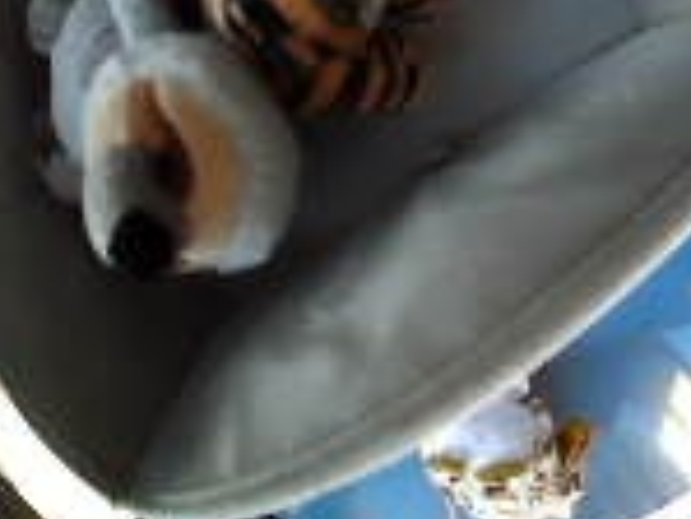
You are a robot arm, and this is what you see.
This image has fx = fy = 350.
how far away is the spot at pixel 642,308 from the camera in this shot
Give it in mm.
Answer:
About 223 mm.
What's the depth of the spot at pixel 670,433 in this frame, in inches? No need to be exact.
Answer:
Somewhere near 12 in.
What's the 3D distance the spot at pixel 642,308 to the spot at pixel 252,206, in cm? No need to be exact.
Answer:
About 29 cm.
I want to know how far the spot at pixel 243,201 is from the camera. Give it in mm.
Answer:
The camera is 107 mm from the spot at pixel 243,201.
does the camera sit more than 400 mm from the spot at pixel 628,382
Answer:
No.
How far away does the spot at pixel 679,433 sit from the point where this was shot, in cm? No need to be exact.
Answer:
Approximately 30 cm.
